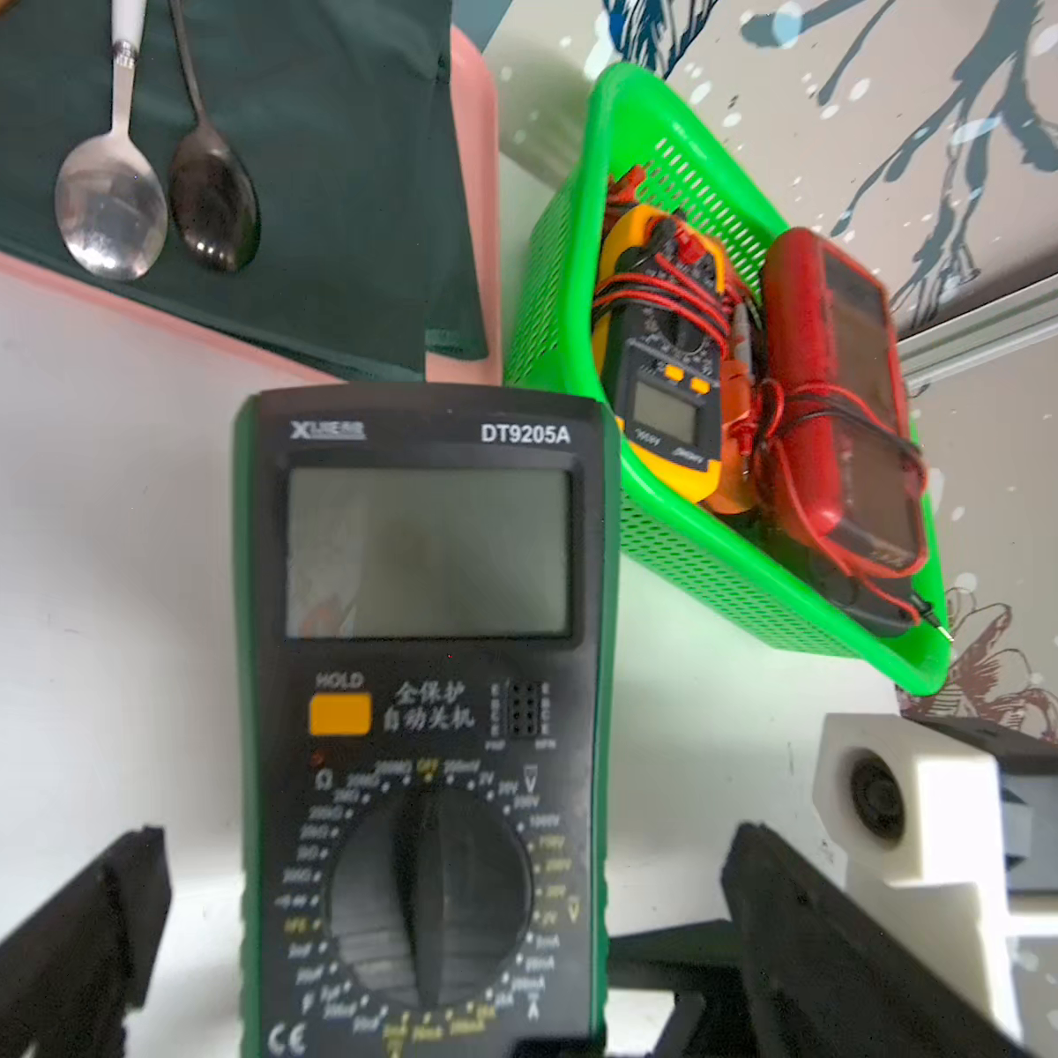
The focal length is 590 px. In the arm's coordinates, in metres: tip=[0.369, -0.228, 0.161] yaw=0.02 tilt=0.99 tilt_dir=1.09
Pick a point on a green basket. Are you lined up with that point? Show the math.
Green basket: at (644, 126)
Where the gripper would land, going straight down: (197, 798)
Offset right in the picture ≈ 0.176 m
Offset up in the picture ≈ 0.335 m
Picture right, in the arm's axes = (cos(yaw), sin(yaw)) = (cos(0.02), sin(0.02)) = (1.000, 0.020)
Picture up, in the arm's axes = (-sin(yaw), cos(yaw)) = (-0.020, 1.000)
Move = offset right * picture right + offset up * picture up = 0.176 * (1.000, 0.020) + 0.335 * (-0.020, 1.000) = (0.169, 0.339) m
Goal = tip + move = (0.369, -0.228) + (0.169, 0.339) = (0.538, 0.111) m
Length of the move = sqrt(0.169^2 + 0.339^2) = 0.379 m
Lined up (within 0.02 m)? 0.379 >= 0.02, so no
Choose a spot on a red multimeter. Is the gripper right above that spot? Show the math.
Red multimeter: at (838, 482)
Where the gripper would land, going straight down: (197, 798)
Offset right in the picture ≈ 0.240 m
Offset up in the picture ≈ 0.127 m
Picture right, in the arm's axes = (cos(yaw), sin(yaw)) = (cos(0.02), sin(0.02)) = (1.000, 0.020)
Picture up, in the arm's axes = (-sin(yaw), cos(yaw)) = (-0.020, 1.000)
Move = offset right * picture right + offset up * picture up = 0.240 * (1.000, 0.020) + 0.127 * (-0.020, 1.000) = (0.237, 0.132) m
Goal = tip + move = (0.369, -0.228) + (0.237, 0.132) = (0.606, -0.096) m
Length of the move = sqrt(0.237^2 + 0.132^2) = 0.271 m
Lined up (within 0.02 m)? 0.271 >= 0.02, so no
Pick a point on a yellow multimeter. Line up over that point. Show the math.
Yellow multimeter: at (662, 321)
Where the gripper would land, going straight down: (197, 798)
Offset right in the picture ≈ 0.165 m
Offset up in the picture ≈ 0.201 m
Picture right, in the arm's axes = (cos(yaw), sin(yaw)) = (cos(0.02), sin(0.02)) = (1.000, 0.020)
Picture up, in the arm's axes = (-sin(yaw), cos(yaw)) = (-0.020, 1.000)
Move = offset right * picture right + offset up * picture up = 0.165 * (1.000, 0.020) + 0.201 * (-0.020, 1.000) = (0.161, 0.204) m
Goal = tip + move = (0.369, -0.228) + (0.161, 0.204) = (0.530, -0.024) m
Length of the move = sqrt(0.161^2 + 0.204^2) = 0.260 m
Lined up already (within 0.02 m)? 0.260 >= 0.02, so no
